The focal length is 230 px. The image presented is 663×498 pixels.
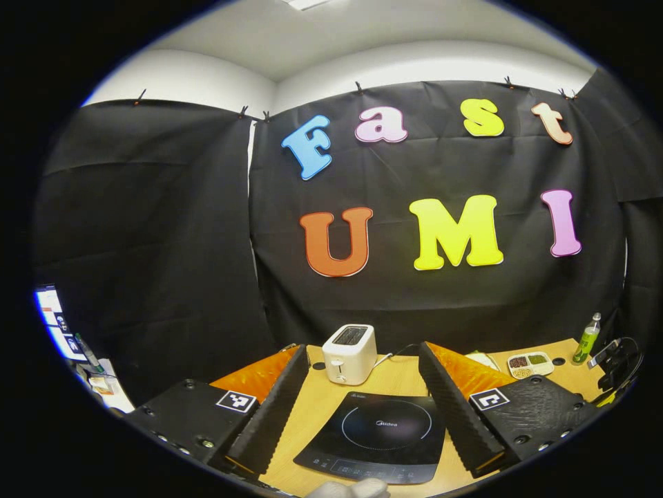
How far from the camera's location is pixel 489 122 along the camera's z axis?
1.844 feet

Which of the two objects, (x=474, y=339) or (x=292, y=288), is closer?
(x=474, y=339)

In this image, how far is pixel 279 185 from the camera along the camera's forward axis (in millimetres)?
934

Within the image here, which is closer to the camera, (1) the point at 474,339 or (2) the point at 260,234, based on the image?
(1) the point at 474,339

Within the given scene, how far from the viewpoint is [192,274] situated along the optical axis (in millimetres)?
714

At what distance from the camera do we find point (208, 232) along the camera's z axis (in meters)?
0.79

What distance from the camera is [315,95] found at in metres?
1.23

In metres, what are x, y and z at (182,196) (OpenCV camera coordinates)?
(-0.598, -0.231, 0.703)

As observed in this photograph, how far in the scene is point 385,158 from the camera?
0.75 meters

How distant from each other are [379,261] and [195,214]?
2.434 ft

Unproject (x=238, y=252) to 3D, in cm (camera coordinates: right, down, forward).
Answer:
(-39.6, 1.7, 88.0)

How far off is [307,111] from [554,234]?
122.1 cm

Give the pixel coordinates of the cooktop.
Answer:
(375, 436)

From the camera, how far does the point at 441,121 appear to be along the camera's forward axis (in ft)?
2.11

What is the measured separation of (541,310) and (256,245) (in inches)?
48.06

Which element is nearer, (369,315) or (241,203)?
(369,315)

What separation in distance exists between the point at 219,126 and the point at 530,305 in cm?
157.5

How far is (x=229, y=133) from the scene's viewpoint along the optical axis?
0.86 metres

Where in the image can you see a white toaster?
(350, 355)
